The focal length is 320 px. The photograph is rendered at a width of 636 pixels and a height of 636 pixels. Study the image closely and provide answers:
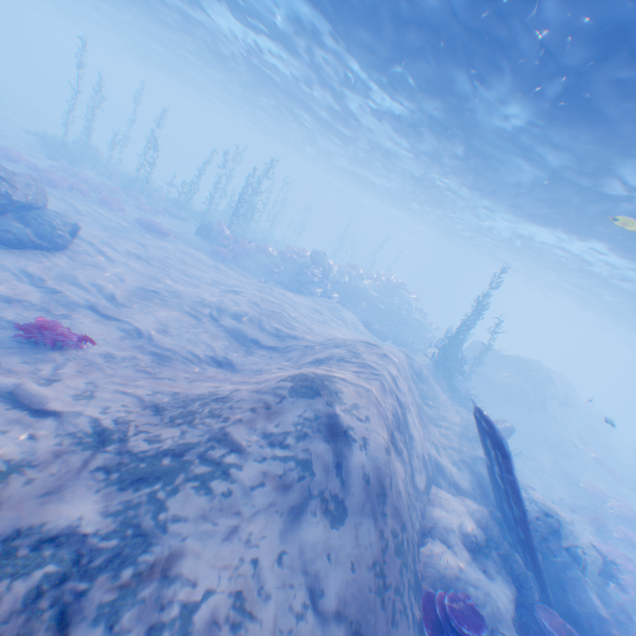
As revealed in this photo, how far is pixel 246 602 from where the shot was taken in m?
3.52

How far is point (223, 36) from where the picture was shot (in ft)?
66.4

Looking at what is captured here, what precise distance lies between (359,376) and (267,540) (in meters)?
4.62

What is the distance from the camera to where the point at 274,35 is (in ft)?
53.5

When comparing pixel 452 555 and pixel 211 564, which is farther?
pixel 452 555

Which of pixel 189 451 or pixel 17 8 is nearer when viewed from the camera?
pixel 189 451

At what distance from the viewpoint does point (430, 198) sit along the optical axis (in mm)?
30516

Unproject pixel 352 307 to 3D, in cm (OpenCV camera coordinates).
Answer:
(284, -86, 2630)

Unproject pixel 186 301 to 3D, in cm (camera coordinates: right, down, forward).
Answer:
(-529, -66, 1278)

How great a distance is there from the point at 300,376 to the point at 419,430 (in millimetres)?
5670

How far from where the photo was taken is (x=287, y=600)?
148 inches

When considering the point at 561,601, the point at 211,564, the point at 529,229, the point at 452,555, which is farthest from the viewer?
the point at 529,229

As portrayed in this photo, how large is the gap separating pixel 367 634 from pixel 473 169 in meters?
21.1

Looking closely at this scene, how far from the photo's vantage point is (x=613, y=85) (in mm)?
8523

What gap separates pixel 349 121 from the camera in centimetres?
2256

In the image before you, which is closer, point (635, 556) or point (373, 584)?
point (373, 584)

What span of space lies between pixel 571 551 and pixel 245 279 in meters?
19.7

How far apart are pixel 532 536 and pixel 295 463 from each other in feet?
22.5

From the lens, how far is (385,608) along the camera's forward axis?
472cm

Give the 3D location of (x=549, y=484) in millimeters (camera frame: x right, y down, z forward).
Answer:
(14497, 10444, 19953)

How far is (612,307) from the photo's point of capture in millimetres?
32375

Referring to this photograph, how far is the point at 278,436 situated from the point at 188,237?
71.1 ft

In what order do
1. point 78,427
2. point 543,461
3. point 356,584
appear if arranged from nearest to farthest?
point 356,584 → point 78,427 → point 543,461
